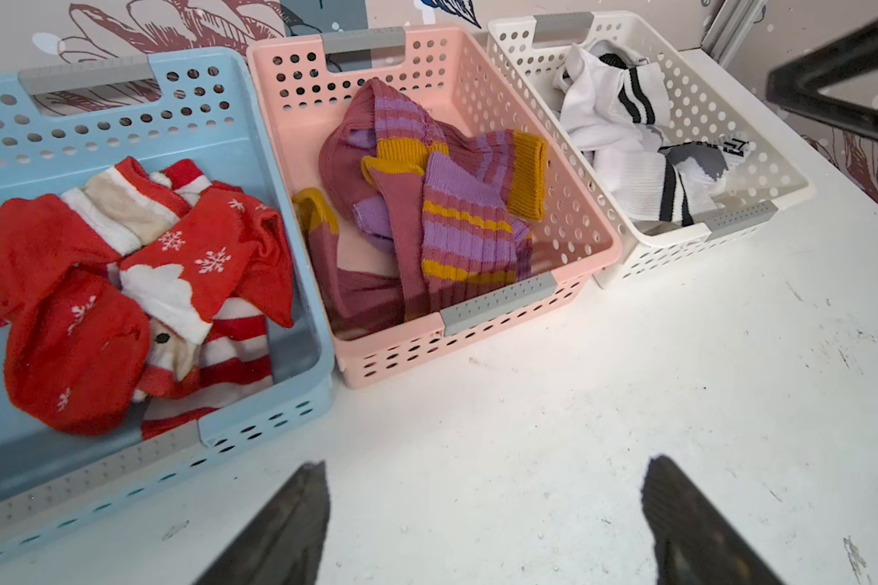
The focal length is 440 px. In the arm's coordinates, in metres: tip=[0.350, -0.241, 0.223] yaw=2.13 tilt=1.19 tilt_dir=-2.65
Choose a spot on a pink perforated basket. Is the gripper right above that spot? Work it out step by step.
Pink perforated basket: at (467, 59)
Where the gripper would land: (417, 576)
Offset right in the picture ≈ 0.010 m
Offset up in the picture ≈ 0.400 m
Picture right, in the arm's axes = (cos(yaw), sin(yaw)) = (cos(2.13), sin(2.13)) = (-0.531, 0.848)
Picture up, in the arm's axes = (-sin(yaw), cos(yaw)) = (-0.848, -0.531)
Move = offset right × picture right + offset up × picture up = 0.010 × (-0.531, 0.848) + 0.400 × (-0.848, -0.531) = (-0.345, -0.204) m
Target = tip + move = (0.350, -0.241) + (-0.345, -0.204) = (0.005, -0.445) m
Length of the move = √((-0.345)² + (-0.204)²) = 0.401 m
Lined up (within 0.02 m)? 0.401 ≥ 0.02, so no
